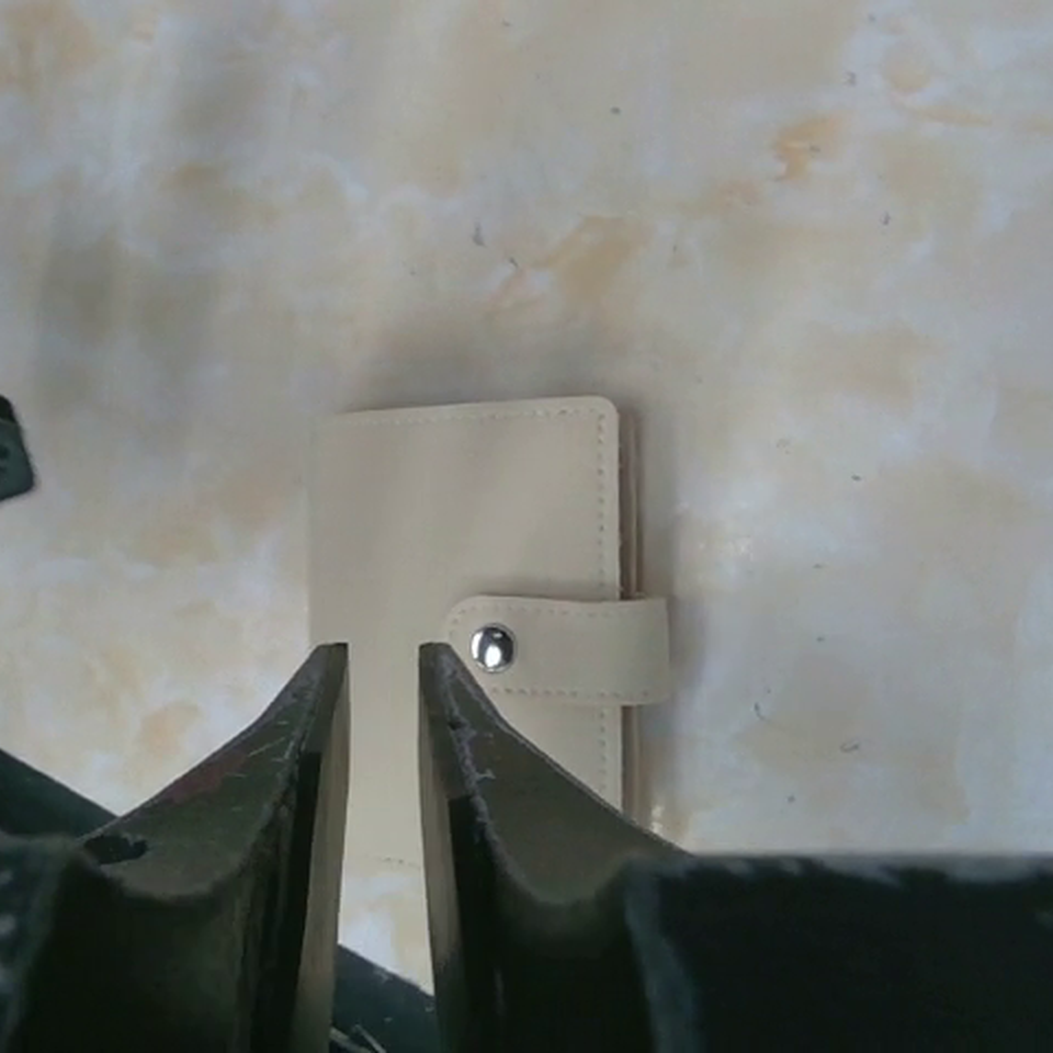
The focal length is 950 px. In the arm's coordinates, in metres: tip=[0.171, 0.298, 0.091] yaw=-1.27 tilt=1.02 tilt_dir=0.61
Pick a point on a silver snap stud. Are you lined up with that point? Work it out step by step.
Silver snap stud: pixel (494, 646)
Spot straight below the gripper: (531, 646)
Error right in the picture ~ -0.008 m
Error up in the picture ~ 0.000 m
Picture right, in the arm's axes = (cos(yaw), sin(yaw)) = (cos(-1.27), sin(-1.27)) = (0.296, -0.955)
Picture up, in the arm's axes = (-sin(yaw), cos(yaw)) = (0.955, 0.296)
Move = error right * picture right + error up * picture up = -0.008 * (0.296, -0.955) + 0.000 * (0.955, 0.296) = (-0.002, 0.008) m
Goal = tip + move = (0.171, 0.298) + (-0.002, 0.008) = (0.169, 0.306) m
Length of the move = sqrt((-0.002)**2 + 0.008**2) = 0.008 m
Lined up (within 0.02 m)? 0.008 < 0.02, so yes
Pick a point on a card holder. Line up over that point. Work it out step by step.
Card holder: pixel (468, 494)
Spot straight below the gripper: (531, 646)
Error right in the picture ~ -0.016 m
Error up in the picture ~ 0.035 m
Picture right, in the arm's axes = (cos(yaw), sin(yaw)) = (cos(-1.27), sin(-1.27)) = (0.296, -0.955)
Picture up, in the arm's axes = (-sin(yaw), cos(yaw)) = (0.955, 0.296)
Move = error right * picture right + error up * picture up = -0.016 * (0.296, -0.955) + 0.035 * (0.955, 0.296) = (0.029, 0.026) m
Goal = tip + move = (0.171, 0.298) + (0.029, 0.026) = (0.200, 0.324) m
Length of the move = sqrt(0.029**2 + 0.026**2) = 0.039 m
Lined up before moving (within 0.02 m)? 0.039 >= 0.02, so no
